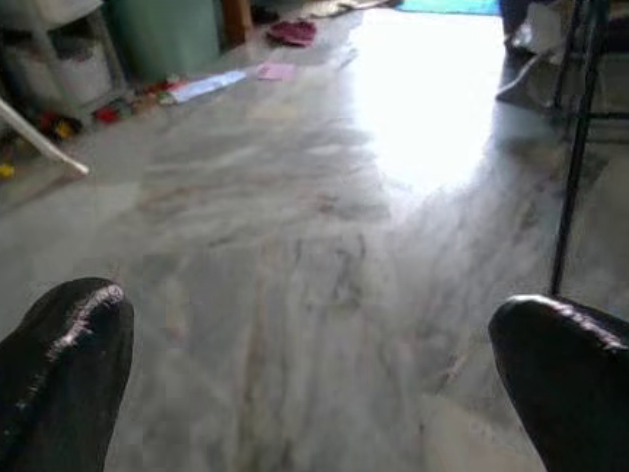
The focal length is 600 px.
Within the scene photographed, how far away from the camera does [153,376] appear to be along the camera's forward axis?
1.078 meters

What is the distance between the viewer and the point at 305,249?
1321 millimetres

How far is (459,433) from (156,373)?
55.2 cm

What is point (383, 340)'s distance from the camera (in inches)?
43.03

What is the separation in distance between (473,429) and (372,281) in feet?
1.251

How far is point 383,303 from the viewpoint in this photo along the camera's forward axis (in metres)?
1.165

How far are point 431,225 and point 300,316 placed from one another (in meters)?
0.389

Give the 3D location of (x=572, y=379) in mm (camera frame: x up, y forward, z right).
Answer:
(-20, 81, 36)

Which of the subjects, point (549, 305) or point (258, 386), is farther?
point (258, 386)

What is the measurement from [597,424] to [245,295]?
1.171 metres

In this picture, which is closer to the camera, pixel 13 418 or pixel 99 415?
pixel 13 418

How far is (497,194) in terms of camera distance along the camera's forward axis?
1408 millimetres

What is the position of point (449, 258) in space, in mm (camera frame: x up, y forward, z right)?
(-50, 1251, 284)

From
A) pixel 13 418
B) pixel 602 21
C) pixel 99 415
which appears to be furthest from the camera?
pixel 602 21

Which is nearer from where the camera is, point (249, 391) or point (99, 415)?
point (99, 415)

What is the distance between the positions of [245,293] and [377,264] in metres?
0.286

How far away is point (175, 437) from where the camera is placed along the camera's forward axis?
971 millimetres

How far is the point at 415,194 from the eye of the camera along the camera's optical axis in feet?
4.734

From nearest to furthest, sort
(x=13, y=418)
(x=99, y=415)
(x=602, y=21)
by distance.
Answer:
(x=13, y=418), (x=99, y=415), (x=602, y=21)

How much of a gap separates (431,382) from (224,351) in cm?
38.6

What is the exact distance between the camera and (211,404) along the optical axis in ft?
3.336

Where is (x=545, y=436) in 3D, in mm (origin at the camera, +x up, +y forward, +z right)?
(-30, 89, 35)

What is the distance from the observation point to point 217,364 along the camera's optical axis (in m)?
1.085
